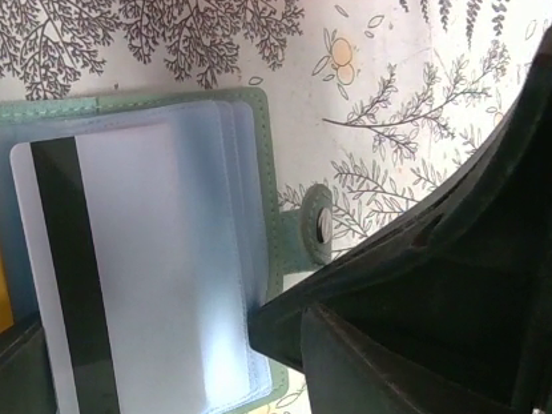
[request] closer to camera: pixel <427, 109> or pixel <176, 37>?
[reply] Pixel <176, 37>, it seems.
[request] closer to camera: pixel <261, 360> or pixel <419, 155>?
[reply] Pixel <261, 360>, it seems.
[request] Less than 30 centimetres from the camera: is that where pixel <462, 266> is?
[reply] yep
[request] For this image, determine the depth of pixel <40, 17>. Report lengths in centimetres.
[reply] Approximately 14.0 centimetres.
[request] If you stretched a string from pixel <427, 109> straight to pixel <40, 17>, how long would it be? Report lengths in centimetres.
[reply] Just about 16.0 centimetres.
